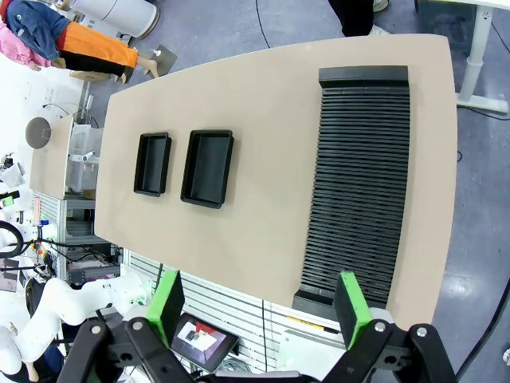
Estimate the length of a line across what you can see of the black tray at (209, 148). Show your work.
Physical size ≈ 19.0 cm
Opposite edges: (201, 205), (212, 130)
Size in the image = √((212 − 201)² + (205 − 130)²) = 76 px
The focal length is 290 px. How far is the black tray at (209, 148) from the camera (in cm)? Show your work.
Depth = focal length × physical size ÷ size in the image = 290 × 19.0 ÷ 76 = 72.5 cm
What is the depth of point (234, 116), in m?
0.69
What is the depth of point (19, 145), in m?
2.47
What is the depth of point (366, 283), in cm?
48.1
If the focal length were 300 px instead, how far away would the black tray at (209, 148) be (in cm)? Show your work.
Depth = focal length × physical size ÷ size in the image = 300 × 19.0 ÷ 76 = 75.0 cm
